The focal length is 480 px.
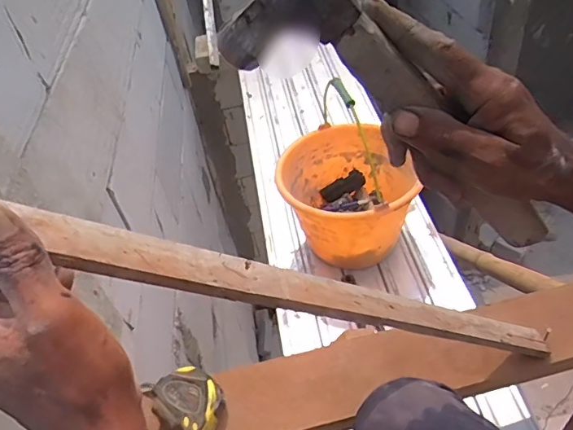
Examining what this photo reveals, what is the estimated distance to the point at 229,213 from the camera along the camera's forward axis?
2.285 meters

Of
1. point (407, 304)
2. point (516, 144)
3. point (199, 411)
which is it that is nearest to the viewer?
point (516, 144)

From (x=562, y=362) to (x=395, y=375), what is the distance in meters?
0.220

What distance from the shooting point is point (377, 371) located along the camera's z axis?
2.104 ft

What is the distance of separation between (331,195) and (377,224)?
22.4cm

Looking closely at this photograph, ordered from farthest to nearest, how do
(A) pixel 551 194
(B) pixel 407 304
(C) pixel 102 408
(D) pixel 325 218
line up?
(D) pixel 325 218 → (B) pixel 407 304 → (A) pixel 551 194 → (C) pixel 102 408

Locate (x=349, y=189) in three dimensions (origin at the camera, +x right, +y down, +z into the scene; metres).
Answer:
(0.144, -0.058, 1.092)

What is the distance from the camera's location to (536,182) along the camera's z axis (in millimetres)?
304

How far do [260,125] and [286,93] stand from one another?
0.151m

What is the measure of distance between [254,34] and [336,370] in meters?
0.498

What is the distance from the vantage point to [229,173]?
88.24 inches

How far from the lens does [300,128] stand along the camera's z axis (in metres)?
1.433

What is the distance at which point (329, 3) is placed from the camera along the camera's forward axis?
0.857 feet

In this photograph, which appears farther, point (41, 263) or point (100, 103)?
point (100, 103)

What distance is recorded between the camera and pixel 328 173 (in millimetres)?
1101

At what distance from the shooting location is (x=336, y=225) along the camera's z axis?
899mm

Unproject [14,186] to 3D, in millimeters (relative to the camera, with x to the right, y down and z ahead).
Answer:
(-290, -30, 534)

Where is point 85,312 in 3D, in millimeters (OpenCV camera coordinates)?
(-103, 50, 255)

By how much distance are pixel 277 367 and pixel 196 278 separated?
36.7 centimetres

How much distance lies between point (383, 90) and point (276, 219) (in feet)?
2.724

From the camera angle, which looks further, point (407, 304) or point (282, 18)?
point (407, 304)

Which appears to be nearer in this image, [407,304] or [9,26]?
[407,304]

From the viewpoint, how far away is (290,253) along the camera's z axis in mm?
1065
